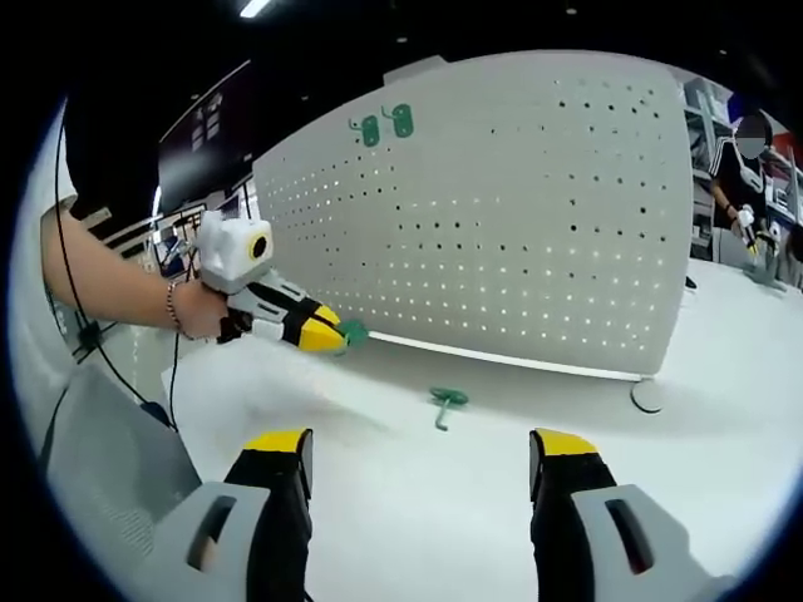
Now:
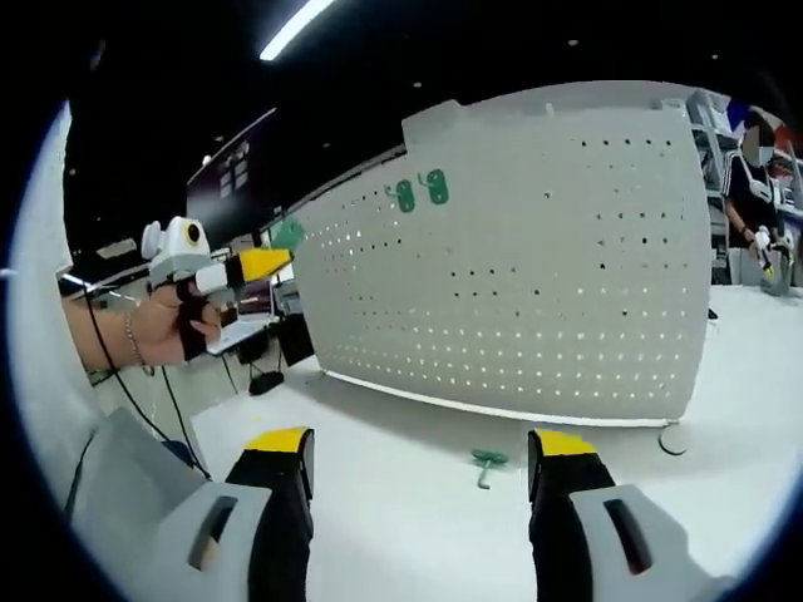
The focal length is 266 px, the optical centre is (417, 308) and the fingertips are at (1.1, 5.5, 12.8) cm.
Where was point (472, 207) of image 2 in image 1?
[437, 143]
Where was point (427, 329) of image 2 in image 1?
[388, 263]
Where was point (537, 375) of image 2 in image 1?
[502, 313]
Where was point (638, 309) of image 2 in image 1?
[611, 251]
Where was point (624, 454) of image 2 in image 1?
[593, 405]
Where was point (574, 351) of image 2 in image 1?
[541, 290]
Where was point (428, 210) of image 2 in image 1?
[392, 143]
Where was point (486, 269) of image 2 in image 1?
[449, 201]
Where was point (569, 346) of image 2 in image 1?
[536, 284]
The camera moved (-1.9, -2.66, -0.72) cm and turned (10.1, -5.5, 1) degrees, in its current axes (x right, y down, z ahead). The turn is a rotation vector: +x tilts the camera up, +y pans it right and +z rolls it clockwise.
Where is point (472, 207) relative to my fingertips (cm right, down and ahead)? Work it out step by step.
In image 1: (437, 143)
Lens distortion: too large to triangulate
Depth by eye ≈ 29.0 cm
Right of the camera ≈ 6.4 cm
Down from the camera ≈ -11.8 cm
From the fingertips = (right, down, depth) − fingertips = (6.4, -11.8, 29.0) − (1.1, 5.5, 12.8) = (5.3, -17.3, 16.2) cm
Would closing now pinch that exact spot? no
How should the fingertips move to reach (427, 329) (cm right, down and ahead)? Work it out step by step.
In image 1: (388, 263)
Lens distortion: small
Without the rotation = (388, 263) rotated by (-10.1, 5.5, -1) degrees = (414, 311)
Shift in y = 311 − 329 = -18 px
Pixels from centre = 311 − 308 = 3 px
Depth = (focal length × move down − pixels from centre × move ahead) / shift = (266 × (-2.66) − 3 × (-0.72)) / (-18) = (-707.56 − (-2.16)) / (-18) = -705.4 / (-18) = 39.2 cm
Right of the camera = (x − centre x) × depth / focal length = (427 − 417) × 39.2 / 266 = 1.5 cm
Down from the camera = (y − centre y) × depth / focal length = (329 − 308) × 39.2 / 266 = 3.1 cm
From the fingertips = (right, down, depth) − fingertips = (1.5, 3.1, 39.2) − (1.1, 5.5, 12.8) = (0.4, -2.4, 26.4) cm
Would closing now pinch that exact spot? no
